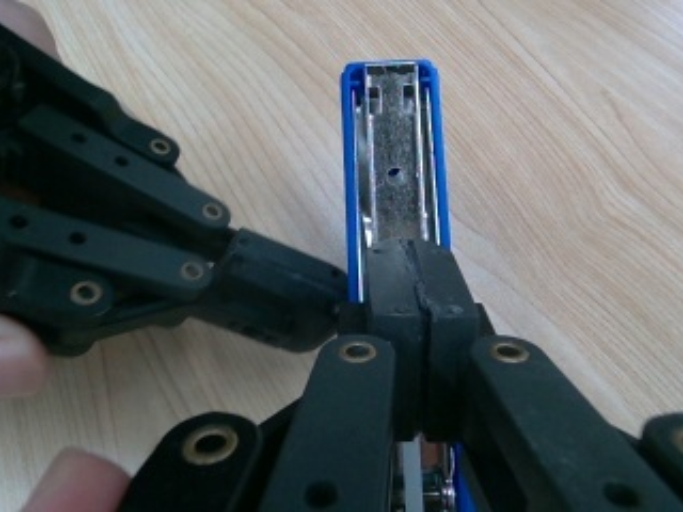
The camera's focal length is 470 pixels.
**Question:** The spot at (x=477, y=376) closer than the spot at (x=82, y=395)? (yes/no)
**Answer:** Yes

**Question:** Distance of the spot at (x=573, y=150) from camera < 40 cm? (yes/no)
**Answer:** Yes

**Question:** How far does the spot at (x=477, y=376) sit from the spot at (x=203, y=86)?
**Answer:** 20.2 cm

